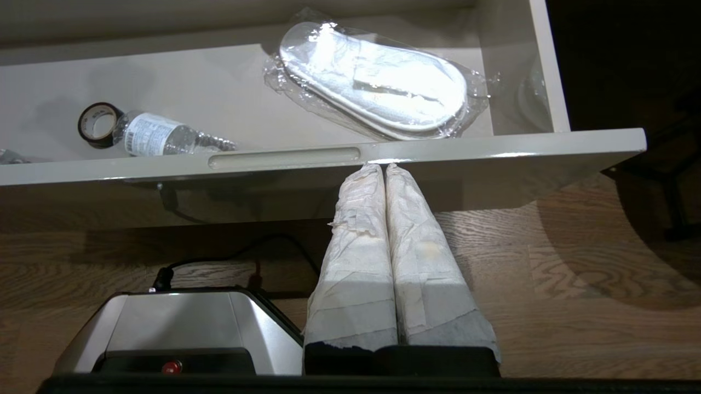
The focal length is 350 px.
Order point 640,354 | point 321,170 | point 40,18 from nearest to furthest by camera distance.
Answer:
point 321,170 < point 40,18 < point 640,354

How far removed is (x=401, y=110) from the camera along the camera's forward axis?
46.6cm

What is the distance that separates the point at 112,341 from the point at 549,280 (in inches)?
34.92

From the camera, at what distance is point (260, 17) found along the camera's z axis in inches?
21.04

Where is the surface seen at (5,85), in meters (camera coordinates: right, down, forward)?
(-0.546, -0.181, 0.547)

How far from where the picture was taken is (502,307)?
802 mm

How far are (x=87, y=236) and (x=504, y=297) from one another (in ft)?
3.40

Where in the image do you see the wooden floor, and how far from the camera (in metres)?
(574,273), 0.815 metres

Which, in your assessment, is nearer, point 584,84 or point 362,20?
point 362,20

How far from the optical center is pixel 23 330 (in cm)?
83.9

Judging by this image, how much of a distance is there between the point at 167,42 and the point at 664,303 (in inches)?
45.58

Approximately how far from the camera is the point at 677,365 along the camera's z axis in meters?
0.80

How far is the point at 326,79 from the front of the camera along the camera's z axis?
0.50 meters

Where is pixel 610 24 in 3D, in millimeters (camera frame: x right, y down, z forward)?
(699, -480, 952)

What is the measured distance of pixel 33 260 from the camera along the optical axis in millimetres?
878

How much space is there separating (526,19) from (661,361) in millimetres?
866

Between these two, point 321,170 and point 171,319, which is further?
point 171,319

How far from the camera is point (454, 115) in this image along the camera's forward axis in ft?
1.49
